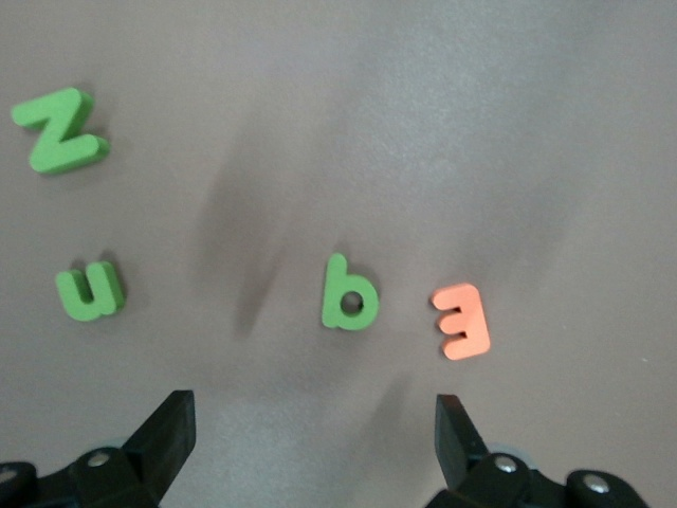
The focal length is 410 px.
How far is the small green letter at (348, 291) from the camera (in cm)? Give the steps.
True size ≈ 2.3 cm
Opposite edges: (325, 289), (377, 295)
Size in the image = sqrt((377 - 325)^2 + (295 - 289)^2) = 52 px
Distance = focal length * true size / size in the image = 410 * 2.3 / 52 = 18.1 cm
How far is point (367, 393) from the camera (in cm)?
19.5
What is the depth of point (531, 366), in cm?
19.2
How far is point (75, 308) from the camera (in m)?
0.18
